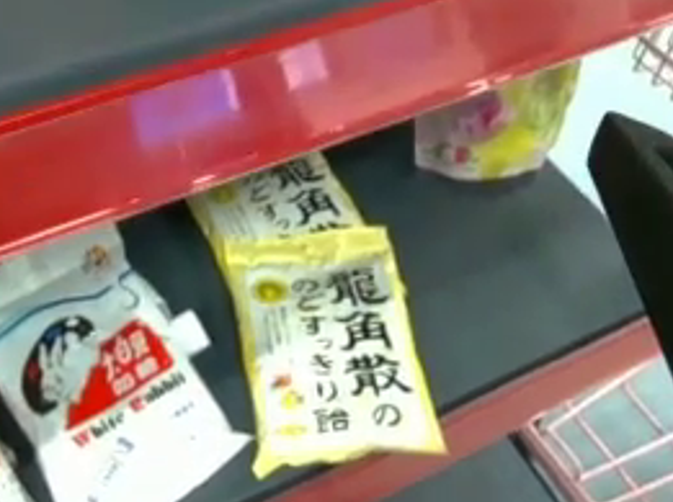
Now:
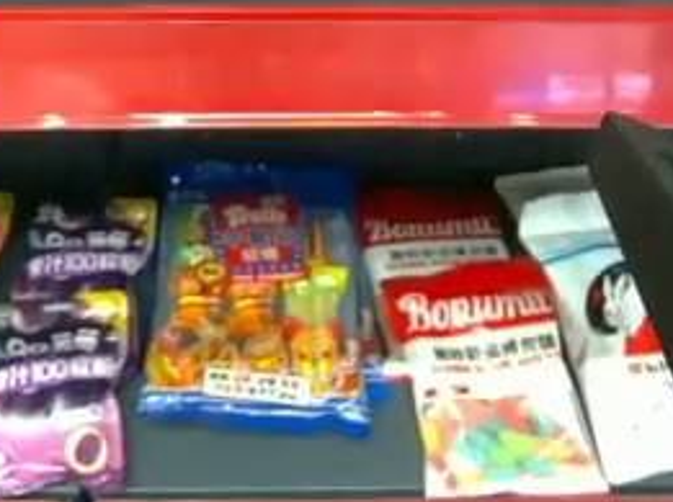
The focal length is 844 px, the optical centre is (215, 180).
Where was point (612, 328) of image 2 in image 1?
[51, 403]
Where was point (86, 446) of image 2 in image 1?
out of view
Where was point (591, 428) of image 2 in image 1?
out of view
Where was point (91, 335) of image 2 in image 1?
out of view
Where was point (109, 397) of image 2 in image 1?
out of view
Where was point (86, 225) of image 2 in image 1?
out of view
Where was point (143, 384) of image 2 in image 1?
out of view
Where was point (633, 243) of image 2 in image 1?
on the gripper
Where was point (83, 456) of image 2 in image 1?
out of view
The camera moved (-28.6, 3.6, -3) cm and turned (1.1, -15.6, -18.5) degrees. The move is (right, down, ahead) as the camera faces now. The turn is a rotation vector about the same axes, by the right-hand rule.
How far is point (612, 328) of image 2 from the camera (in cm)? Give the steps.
Same point in image 1: (51, 403)
Lens distortion: small
With the camera's turn undone = (51, 403) rotated by (-1.1, 15.6, 18.5) degrees = (215, 388)
Shift in x = 215 - 612 = -397 px
Pixels from centre = 215 - 215 = 0 px
Depth = (focal length * move right - pixels from centre * move ahead) / shift = (844 * (-28.6) - 0 * (-3)) / (-397) = (-24138.4 - 0) / (-397) = -24138.4 / (-397) = 60.8 cm
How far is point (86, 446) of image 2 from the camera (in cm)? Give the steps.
Same point in image 1: out of view, so can't triangulate
Depth ≈ 57.2 cm
